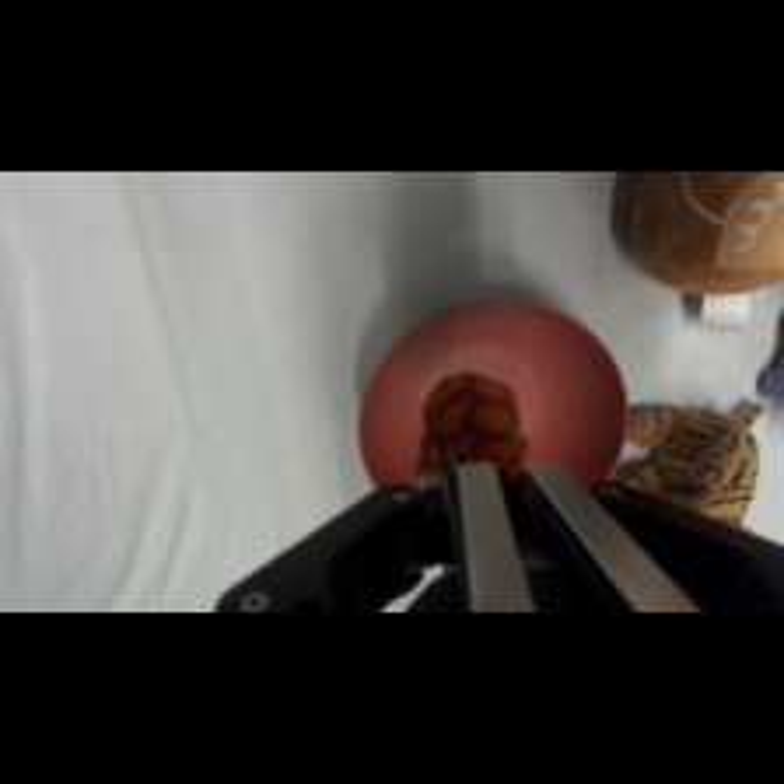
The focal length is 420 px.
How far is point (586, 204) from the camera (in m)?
0.289
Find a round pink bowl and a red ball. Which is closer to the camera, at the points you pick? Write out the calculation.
Round pink bowl: pixel (565, 376), depth ≈ 30.4 cm
Red ball: pixel (474, 418), depth ≈ 14.0 cm
Depths: 14.0 < 30.4
Closer: red ball
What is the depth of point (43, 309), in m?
0.318
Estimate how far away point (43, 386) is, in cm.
33.7
